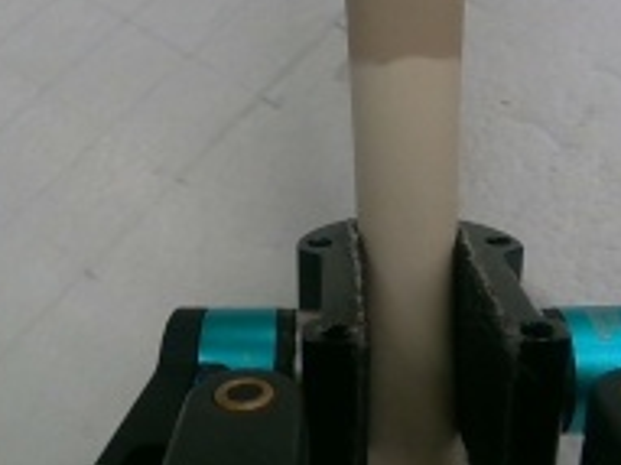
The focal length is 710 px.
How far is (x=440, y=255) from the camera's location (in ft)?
0.29

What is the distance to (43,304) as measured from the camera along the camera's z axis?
0.12 metres

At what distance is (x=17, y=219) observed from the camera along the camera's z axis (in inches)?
5.24

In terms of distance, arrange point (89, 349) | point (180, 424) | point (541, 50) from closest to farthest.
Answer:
point (180, 424) → point (89, 349) → point (541, 50)

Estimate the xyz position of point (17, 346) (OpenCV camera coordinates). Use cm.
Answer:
(-4.9, 1.9, 12.0)

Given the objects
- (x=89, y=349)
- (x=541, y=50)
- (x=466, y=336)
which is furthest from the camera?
(x=541, y=50)

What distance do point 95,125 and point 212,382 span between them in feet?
0.29

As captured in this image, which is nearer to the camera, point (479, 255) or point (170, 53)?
point (479, 255)

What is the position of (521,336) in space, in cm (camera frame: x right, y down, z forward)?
(2.1, 1.0, 7.0)

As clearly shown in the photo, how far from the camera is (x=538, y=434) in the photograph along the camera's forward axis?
72 mm

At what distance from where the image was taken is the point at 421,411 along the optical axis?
0.281 ft

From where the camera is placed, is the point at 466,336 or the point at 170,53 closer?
the point at 466,336

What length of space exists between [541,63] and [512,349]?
84mm

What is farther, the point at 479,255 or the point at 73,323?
the point at 73,323

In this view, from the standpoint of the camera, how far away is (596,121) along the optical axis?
0.13 m

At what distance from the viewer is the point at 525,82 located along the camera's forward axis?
5.34 inches

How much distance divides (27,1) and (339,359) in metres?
0.13

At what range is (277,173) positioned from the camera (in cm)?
13.1

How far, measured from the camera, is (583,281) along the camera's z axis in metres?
0.11

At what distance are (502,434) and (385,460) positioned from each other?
0.057ft

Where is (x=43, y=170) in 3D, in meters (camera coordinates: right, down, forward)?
(-0.051, -0.012, 0.138)

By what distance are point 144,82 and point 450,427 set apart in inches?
3.79

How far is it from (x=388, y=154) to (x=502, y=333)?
0.03m
